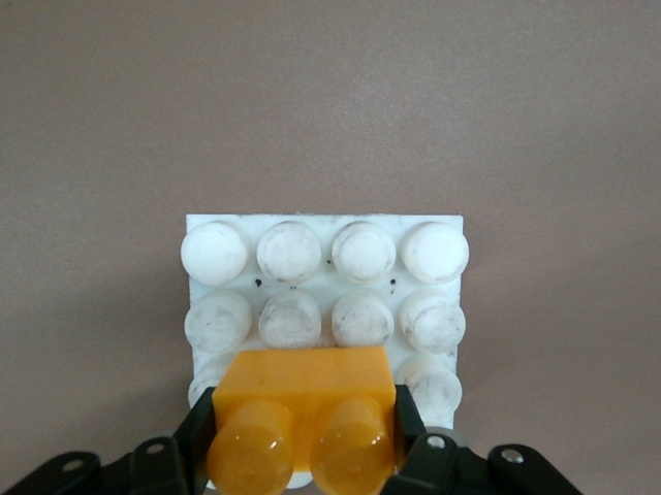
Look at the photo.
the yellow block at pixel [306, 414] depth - 131 mm.
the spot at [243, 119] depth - 179 mm.
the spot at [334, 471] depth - 119 mm.
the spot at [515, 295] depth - 193 mm.
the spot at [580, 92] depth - 183 mm.
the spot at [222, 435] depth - 119 mm.
